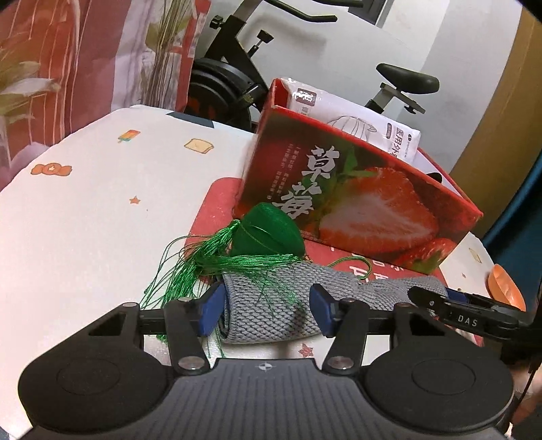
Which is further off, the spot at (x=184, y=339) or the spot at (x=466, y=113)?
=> The spot at (x=466, y=113).
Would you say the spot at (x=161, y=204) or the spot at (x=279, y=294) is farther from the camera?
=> The spot at (x=161, y=204).
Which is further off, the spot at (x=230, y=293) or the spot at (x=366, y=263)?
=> The spot at (x=366, y=263).
